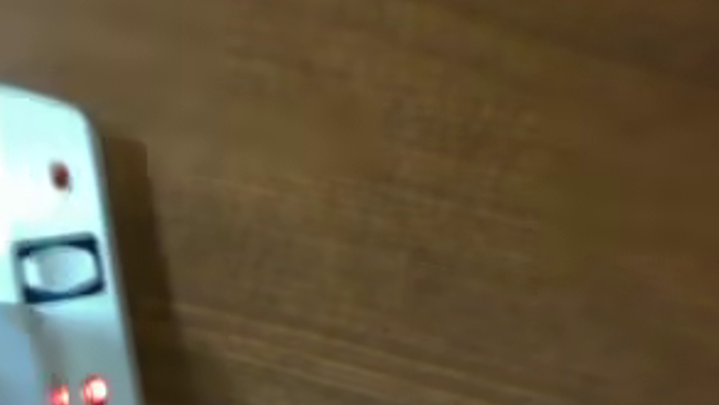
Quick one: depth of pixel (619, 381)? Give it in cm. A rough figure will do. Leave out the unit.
22
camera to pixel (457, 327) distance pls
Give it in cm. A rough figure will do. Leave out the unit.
22
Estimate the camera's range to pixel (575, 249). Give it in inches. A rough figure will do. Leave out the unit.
9
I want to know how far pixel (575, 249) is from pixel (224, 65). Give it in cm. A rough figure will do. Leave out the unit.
11
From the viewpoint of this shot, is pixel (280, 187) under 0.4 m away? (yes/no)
yes
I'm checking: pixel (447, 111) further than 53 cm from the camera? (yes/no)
no
